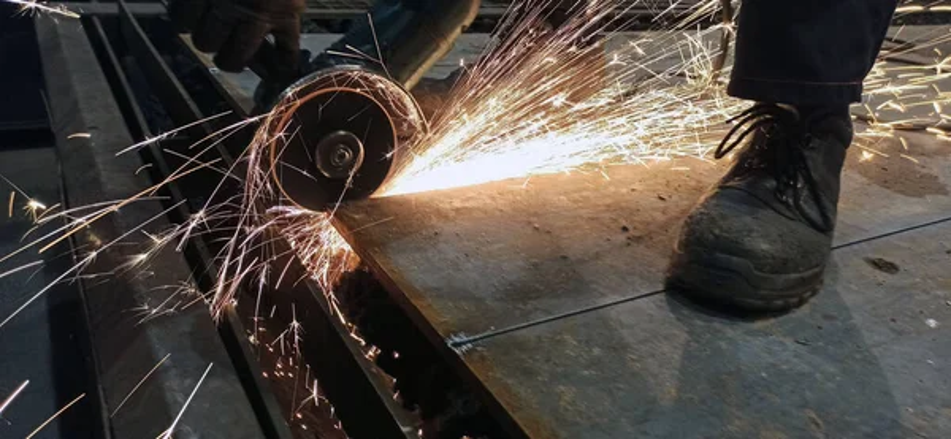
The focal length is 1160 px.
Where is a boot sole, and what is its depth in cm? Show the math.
Position in the image: (740, 282)
Opposite edges: (668, 273), (817, 292)
Size in the image = √((817 - 668)² + (292 - 273)²) = 150 px
Physical size ≈ 11.2 cm
Distance = focal length · physical size / size in the image = 1160 · 11.2 / 150 = 86.6 cm
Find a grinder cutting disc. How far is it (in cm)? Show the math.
Position in the image: (338, 138)
Opposite edges: (274, 183), (403, 91)
Size in the image = √((403 - 274)² + (183 - 91)²) = 158 px
Physical size ≈ 13.3 cm
Distance = focal length · physical size / size in the image = 1160 · 13.3 / 158 = 97.6 cm
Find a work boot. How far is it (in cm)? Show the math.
Position in the image: (767, 211)
Opposite edges: (720, 303), (820, 108)
Size in the image = √((820 - 720)² + (303 - 108)²) = 219 px
Physical size ≈ 17.0 cm
Distance = focal length · physical size / size in the image = 1160 · 17.0 / 219 = 90.0 cm
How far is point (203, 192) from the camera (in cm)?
115.0
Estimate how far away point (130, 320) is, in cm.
80.2
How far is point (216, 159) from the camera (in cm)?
114.7
